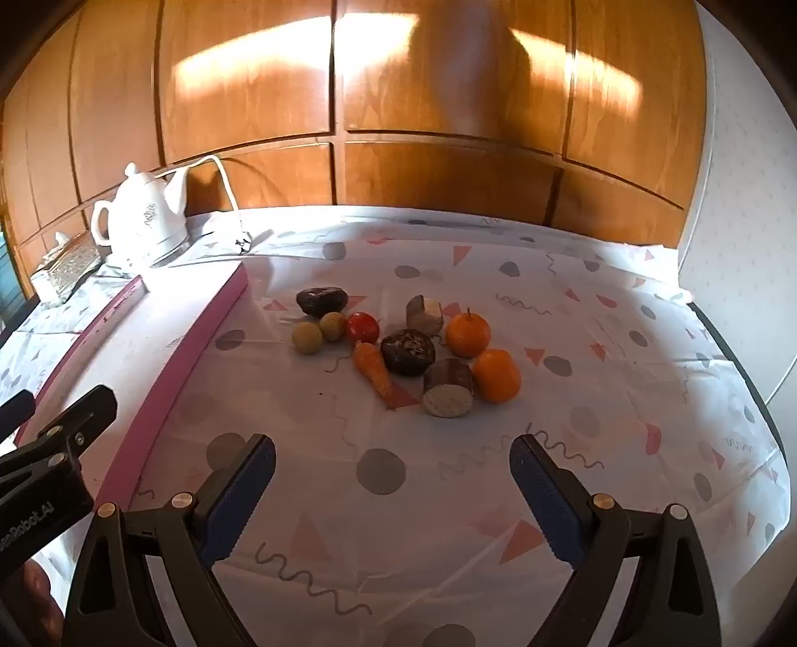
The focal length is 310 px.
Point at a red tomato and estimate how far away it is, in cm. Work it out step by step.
Pixel: (361, 326)
Endpoints: (346, 327), (378, 327)
Apparent span = 378 - 346 = 32 px
Physical span: about 2.7 cm
Depth = focal length * physical span / apparent span = 310 * 2.7 / 32 = 26.2 cm
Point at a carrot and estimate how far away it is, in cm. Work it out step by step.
Pixel: (366, 356)
Endpoints: (356, 344), (392, 389)
Apparent span = sqrt((392 - 356)^2 + (389 - 344)^2) = 58 px
Physical span: about 4.5 cm
Depth = focal length * physical span / apparent span = 310 * 4.5 / 58 = 24.1 cm
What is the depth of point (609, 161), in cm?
37.9
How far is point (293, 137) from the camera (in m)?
0.41
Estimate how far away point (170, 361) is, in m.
0.19
